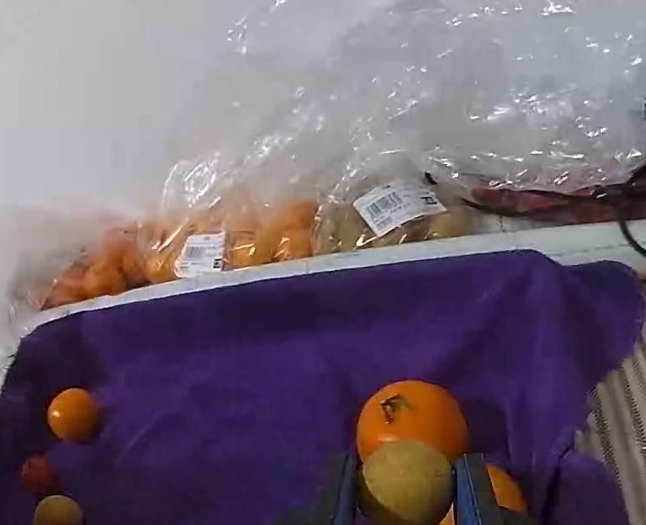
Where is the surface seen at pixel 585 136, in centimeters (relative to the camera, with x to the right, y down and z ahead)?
(15.7, -8.3, 28.5)

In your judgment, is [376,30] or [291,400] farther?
[376,30]

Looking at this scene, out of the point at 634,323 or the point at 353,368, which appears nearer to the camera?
the point at 634,323

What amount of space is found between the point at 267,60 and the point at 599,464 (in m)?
0.398

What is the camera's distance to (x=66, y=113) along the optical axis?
48.4cm

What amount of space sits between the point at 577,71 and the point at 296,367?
274 millimetres

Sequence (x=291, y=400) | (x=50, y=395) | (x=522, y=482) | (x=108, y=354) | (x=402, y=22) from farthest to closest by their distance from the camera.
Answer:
(x=402, y=22) > (x=108, y=354) > (x=50, y=395) > (x=291, y=400) > (x=522, y=482)

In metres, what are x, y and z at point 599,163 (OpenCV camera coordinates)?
(0.154, -0.061, 0.262)

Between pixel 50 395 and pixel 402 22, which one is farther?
pixel 402 22

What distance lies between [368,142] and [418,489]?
314 mm

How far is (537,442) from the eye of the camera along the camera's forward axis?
159 millimetres

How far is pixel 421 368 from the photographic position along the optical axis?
9.31 inches

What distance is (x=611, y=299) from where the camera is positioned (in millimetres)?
219

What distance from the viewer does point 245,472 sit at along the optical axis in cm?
22.4

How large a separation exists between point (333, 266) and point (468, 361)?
0.344 ft

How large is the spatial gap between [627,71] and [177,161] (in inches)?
15.30

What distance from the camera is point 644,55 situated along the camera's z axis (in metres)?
0.291

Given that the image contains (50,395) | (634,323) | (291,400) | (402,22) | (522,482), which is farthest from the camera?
(402,22)

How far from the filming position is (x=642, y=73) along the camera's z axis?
285 millimetres

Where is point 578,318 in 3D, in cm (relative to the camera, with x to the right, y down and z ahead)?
(11.3, 2.3, 21.0)

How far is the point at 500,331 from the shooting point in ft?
0.746

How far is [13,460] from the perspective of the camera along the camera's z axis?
0.890 feet

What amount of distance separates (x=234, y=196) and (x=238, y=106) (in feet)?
0.268
